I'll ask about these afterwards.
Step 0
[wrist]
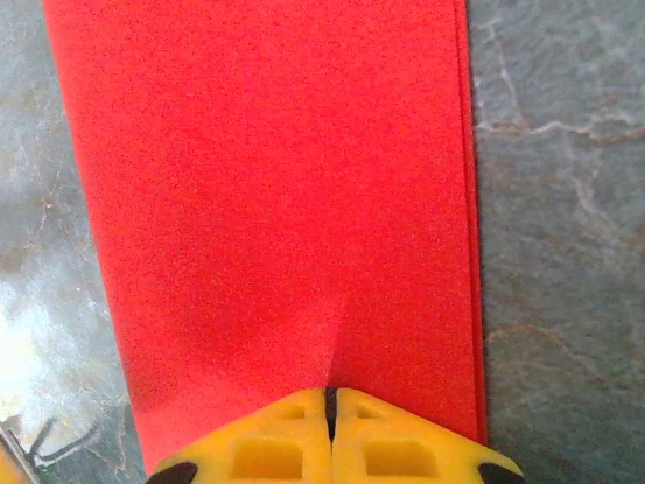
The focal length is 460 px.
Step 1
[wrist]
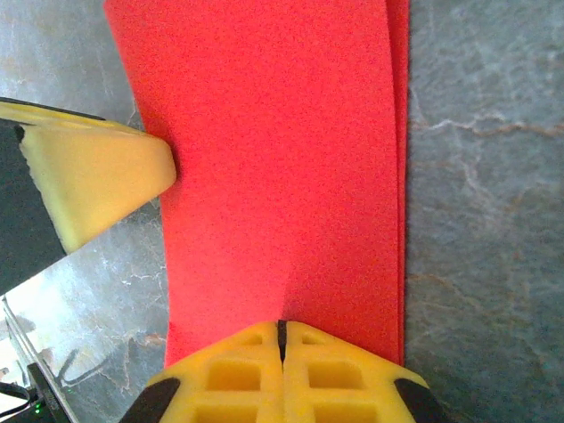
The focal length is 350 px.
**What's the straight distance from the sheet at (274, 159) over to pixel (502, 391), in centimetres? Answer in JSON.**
{"value_cm": 6.3}

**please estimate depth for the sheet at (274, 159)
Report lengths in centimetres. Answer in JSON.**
{"value_cm": 8.3}

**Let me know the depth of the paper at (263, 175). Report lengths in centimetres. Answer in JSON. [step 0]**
{"value_cm": 9.0}

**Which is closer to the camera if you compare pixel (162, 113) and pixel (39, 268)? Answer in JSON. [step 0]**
{"value": "pixel (162, 113)"}

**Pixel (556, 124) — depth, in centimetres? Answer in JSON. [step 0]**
{"value_cm": 5.5}

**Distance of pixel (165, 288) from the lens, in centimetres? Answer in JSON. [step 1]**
{"value_cm": 14.3}

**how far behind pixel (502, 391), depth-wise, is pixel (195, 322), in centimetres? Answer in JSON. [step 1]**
{"value_cm": 6.6}

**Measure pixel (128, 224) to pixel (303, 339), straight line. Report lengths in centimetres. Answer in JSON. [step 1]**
{"value_cm": 10.7}

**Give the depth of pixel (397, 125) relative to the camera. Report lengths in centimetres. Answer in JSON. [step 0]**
{"value_cm": 6.7}

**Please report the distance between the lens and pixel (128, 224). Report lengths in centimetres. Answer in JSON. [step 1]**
{"value_cm": 15.6}

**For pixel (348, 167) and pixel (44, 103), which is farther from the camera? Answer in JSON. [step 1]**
{"value": "pixel (44, 103)"}

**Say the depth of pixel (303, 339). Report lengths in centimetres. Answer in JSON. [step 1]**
{"value_cm": 8.2}

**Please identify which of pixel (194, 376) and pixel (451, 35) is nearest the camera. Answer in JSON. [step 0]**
{"value": "pixel (451, 35)"}

